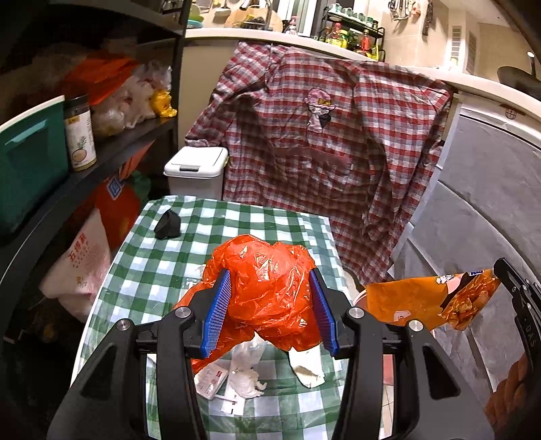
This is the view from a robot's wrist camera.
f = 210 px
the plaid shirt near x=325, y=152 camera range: 662mm
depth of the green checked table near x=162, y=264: 348mm
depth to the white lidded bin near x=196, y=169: 604mm
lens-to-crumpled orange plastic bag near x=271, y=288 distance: 103mm
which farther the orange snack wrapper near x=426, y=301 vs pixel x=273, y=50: pixel x=273, y=50
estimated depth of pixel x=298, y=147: 710mm
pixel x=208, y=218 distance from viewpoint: 471mm
